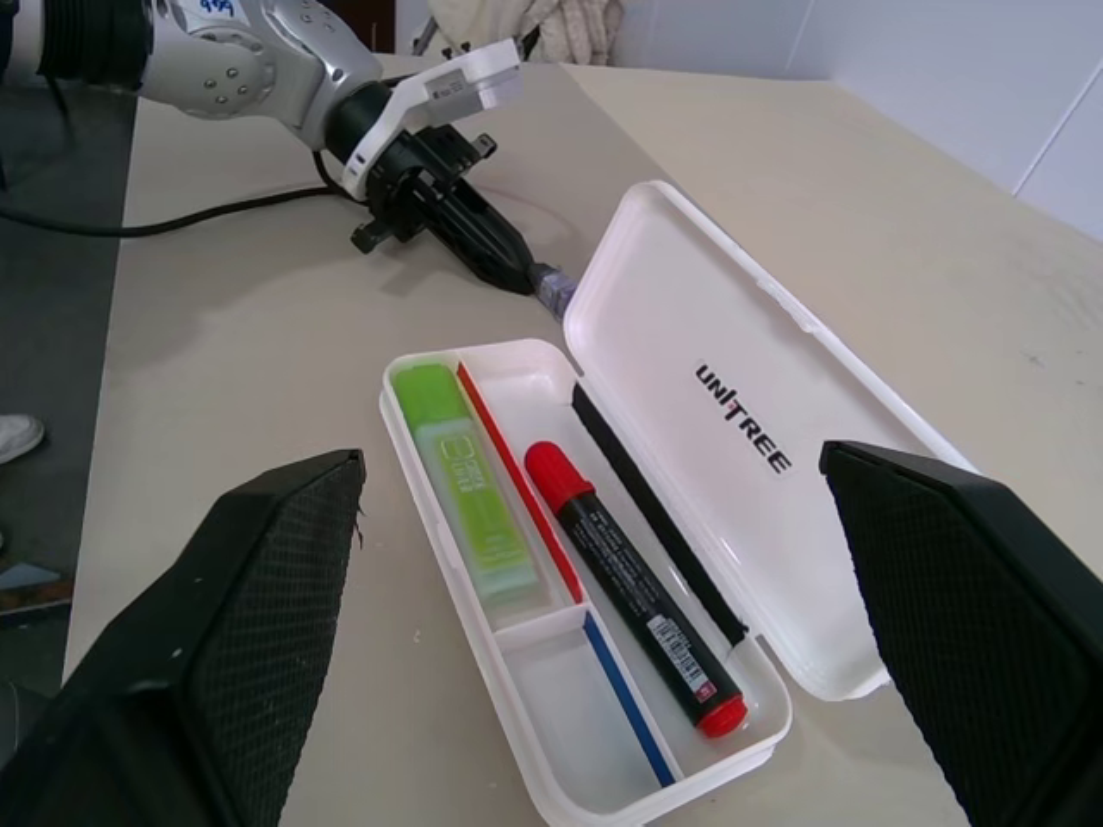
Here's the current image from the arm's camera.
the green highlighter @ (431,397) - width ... 2 cm
